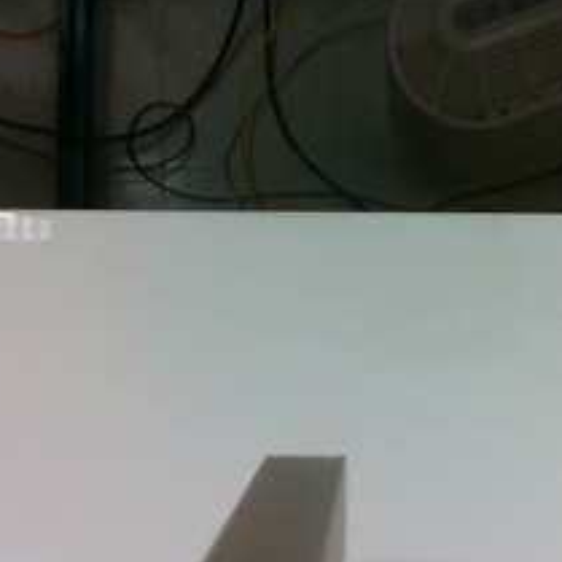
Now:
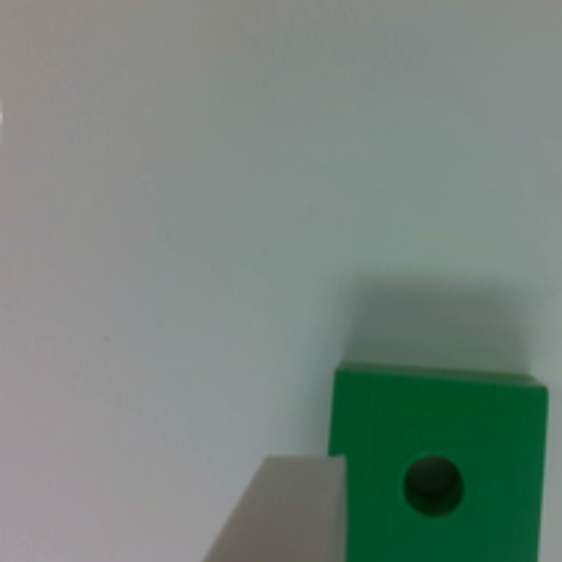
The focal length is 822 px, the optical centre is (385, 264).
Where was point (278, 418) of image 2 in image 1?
out of view
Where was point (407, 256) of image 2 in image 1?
[395, 556]
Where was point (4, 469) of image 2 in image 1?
out of view
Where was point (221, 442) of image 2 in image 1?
out of view
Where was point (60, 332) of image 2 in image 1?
out of view
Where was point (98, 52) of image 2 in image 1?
[220, 437]
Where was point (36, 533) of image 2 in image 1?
out of view
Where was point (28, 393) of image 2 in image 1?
out of view
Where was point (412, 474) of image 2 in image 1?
out of view
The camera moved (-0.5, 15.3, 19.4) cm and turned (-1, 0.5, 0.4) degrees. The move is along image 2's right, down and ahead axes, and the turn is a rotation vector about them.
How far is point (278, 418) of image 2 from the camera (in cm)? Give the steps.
Same point in image 1: out of view, so can't triangulate
Depth ≈ 25.5 cm
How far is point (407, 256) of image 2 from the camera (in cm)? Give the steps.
Same point in image 1: (395, 556)
Lens distortion: small
Without the rotation = (395, 556) rotated by (1, -0.5, -0.4) degrees = (390, 540)
Parallax in y = 540 - 256 = 284 px
Pixels from centre = 540 - 264 = 276 px
Depth = (focal length * move down - pixels from centre * move ahead) / parallax = (822 * 15.3 - 276 * 19.4) / 284 = (12576.6 - 5354.4) / 284 = 7222.2 / 284 = 25.4 cm
